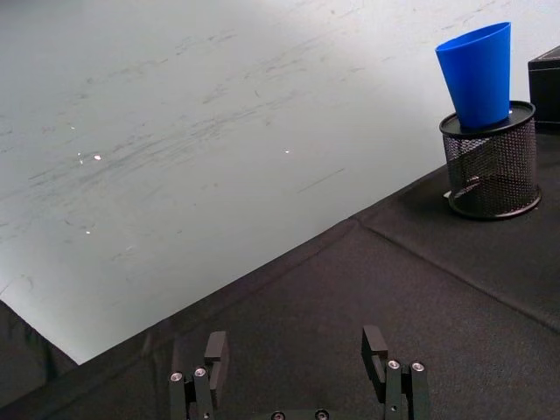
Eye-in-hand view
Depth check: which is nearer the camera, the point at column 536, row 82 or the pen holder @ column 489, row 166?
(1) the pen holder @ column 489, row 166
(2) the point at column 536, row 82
1
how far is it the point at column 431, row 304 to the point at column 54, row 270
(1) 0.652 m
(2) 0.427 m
1
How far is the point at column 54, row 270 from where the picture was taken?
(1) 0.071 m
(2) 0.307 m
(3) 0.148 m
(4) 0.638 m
4
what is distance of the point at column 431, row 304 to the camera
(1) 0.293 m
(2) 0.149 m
1
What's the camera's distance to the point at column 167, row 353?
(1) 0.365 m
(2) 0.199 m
1
